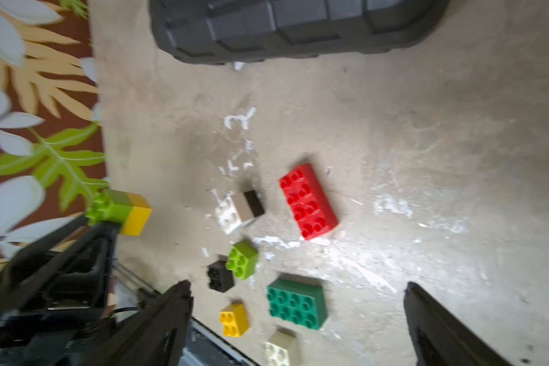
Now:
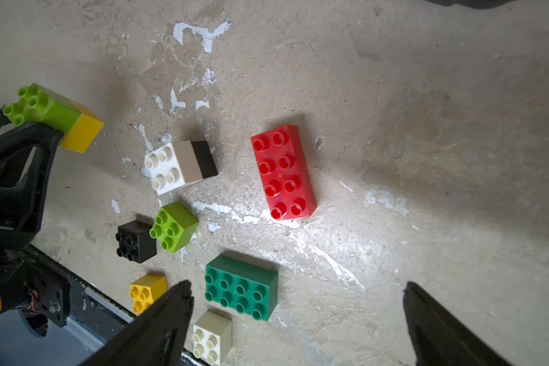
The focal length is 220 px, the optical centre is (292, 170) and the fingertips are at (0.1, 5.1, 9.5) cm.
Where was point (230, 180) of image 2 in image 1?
[274, 216]
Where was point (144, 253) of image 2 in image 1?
[225, 284]
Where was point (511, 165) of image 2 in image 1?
[488, 151]
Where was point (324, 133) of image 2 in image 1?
[330, 163]
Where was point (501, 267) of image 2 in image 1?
[517, 248]
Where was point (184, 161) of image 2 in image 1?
[239, 207]
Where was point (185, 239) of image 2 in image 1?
[251, 268]
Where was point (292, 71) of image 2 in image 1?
[299, 126]
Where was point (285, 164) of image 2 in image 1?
[303, 194]
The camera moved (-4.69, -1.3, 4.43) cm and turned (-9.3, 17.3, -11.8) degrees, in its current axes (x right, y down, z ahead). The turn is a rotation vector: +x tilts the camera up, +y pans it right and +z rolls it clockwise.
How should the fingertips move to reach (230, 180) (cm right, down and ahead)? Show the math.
Match in image 1: (274, 216)
Lens distortion: small
Corrected for the turn = (274, 216) rotated by (9.3, -17.3, 11.8) degrees = (199, 170)
Shift in x = 199 - 230 = -31 px
Pixels from centre = 199 - 292 = -93 px
Depth = (focal length × move right - pixels from centre × move ahead) / shift = (220 × (-4.69) - (-93) × 4.43) / (-31) = (-1031.8 - (-411.99)) / (-31) = -619.81 / (-31) = 20.0 cm
Right of the camera = (x - centre x) × depth / focal length = (230 - 292) × 20.0 / 220 = -5.6 cm
Down from the camera = (y - centre y) × depth / focal length = (180 - 170) × 20.0 / 220 = 0.9 cm
From the fingertips = (right, down, depth) - fingertips = (-5.6, 0.9, 20.0) - (0.1, 5.1, 9.5) = (-5.7, -4.2, 10.5) cm
Between the fingers? no
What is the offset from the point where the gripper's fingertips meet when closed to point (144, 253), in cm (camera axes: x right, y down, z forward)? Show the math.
Match in image 1: (225, 284)
Lens distortion: small, but non-square pixels can throw off triangulation
Estimated depth ≈ 23.4 cm
Right of the camera ≈ -15.8 cm
Down from the camera ≈ 8.2 cm
From the fingertips = (right, down, depth) - fingertips = (-15.8, 8.2, 23.4) - (0.1, 5.1, 9.5) = (-15.9, 3.1, 13.9) cm
Between the fingers? no
